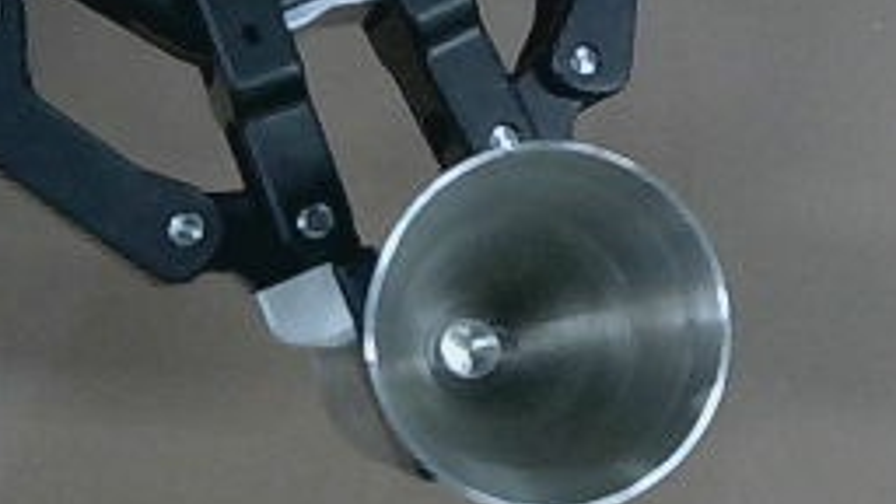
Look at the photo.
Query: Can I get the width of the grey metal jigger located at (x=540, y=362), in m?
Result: 0.05 m.
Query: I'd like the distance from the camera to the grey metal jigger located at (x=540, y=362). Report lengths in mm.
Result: 225 mm.
